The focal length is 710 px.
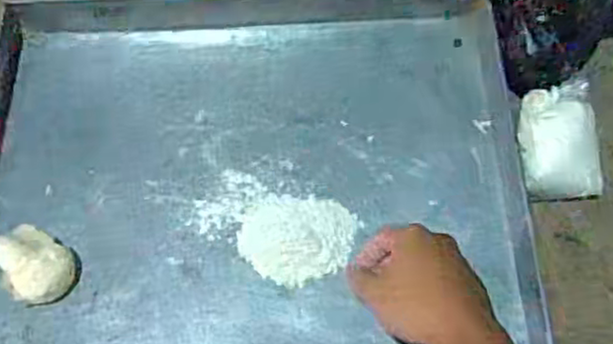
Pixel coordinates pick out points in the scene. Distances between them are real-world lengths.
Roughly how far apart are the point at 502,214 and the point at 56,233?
425mm

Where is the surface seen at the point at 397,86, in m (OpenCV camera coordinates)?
(0.095, -0.089, 0.747)

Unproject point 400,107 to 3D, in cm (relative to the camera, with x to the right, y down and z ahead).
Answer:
(9.7, -6.7, 74.0)

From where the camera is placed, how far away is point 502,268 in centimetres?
66.0

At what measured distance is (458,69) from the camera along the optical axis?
75.5cm

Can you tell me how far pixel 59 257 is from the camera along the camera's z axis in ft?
2.109

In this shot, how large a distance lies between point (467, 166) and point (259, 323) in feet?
0.842

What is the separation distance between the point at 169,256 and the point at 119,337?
0.283 ft

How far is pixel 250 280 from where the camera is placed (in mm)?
652

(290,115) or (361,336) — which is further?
(290,115)

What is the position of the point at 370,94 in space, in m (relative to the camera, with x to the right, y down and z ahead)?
(0.066, -0.081, 0.743)

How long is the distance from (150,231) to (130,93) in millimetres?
152

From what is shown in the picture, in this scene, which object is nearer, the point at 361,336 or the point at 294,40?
the point at 361,336

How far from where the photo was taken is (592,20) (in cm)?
76.7

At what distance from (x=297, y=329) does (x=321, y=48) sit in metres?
0.305

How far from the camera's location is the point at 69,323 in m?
0.634

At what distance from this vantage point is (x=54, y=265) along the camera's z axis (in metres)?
0.638

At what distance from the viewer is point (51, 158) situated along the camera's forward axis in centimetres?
70.5

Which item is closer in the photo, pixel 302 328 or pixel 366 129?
pixel 302 328

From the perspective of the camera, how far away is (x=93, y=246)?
2.211 feet

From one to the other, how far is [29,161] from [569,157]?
521 mm
